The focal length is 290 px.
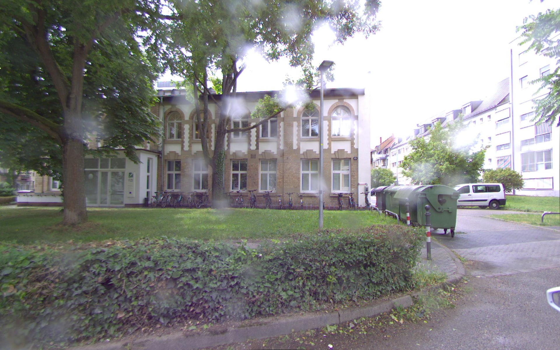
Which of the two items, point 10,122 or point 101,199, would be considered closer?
point 10,122

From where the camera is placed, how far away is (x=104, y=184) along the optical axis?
71.1ft

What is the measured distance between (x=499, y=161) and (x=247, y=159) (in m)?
39.6

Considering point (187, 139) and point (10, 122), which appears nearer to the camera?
point (10, 122)

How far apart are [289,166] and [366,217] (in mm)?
9643

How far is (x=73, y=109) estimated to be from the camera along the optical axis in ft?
25.1

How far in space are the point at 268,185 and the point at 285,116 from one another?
4.80 m

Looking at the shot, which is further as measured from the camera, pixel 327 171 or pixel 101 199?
pixel 101 199

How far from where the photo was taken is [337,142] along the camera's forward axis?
19.4 metres

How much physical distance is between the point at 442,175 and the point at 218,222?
29.4 m

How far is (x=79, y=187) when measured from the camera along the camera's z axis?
25.6ft

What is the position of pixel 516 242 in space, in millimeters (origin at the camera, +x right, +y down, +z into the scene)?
(5921, 1600, 7271)

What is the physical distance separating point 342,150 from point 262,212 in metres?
9.10

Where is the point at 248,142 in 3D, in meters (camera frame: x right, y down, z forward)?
(-2.39, -2.37, 20.19)

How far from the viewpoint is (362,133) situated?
19.0 meters

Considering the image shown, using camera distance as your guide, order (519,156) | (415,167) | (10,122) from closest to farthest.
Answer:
(10,122), (415,167), (519,156)

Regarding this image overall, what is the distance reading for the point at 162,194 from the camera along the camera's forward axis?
61.3 feet

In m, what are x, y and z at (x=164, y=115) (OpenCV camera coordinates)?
(-8.68, -4.38, 21.20)

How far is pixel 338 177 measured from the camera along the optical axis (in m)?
19.7

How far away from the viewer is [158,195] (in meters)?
19.6

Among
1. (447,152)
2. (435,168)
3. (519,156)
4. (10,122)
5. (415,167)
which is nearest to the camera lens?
(10,122)

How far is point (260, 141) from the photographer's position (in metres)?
20.1

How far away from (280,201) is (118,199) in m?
12.4
